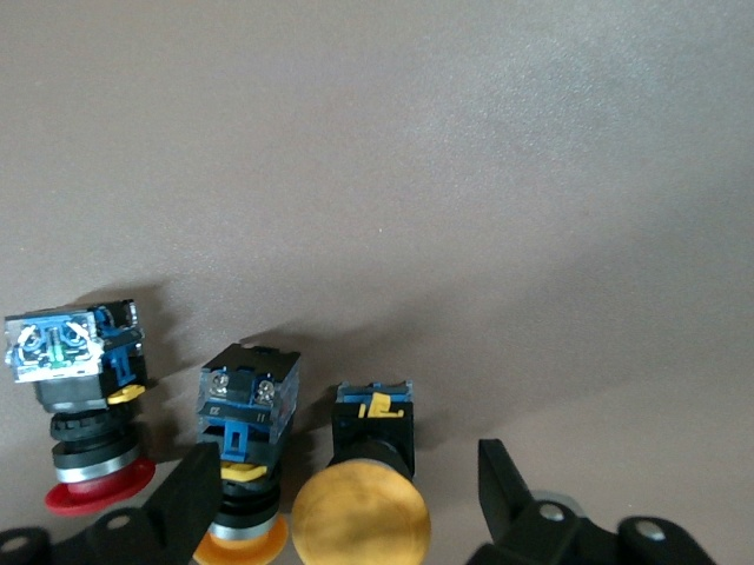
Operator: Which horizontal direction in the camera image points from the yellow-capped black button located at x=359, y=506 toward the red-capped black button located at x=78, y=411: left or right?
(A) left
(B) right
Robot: (A) left
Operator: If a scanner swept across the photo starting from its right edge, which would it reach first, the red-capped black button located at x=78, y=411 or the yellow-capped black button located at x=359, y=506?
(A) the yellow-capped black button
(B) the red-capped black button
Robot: (A) the yellow-capped black button
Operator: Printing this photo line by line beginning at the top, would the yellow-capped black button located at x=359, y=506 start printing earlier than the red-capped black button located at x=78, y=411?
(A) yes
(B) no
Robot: (B) no
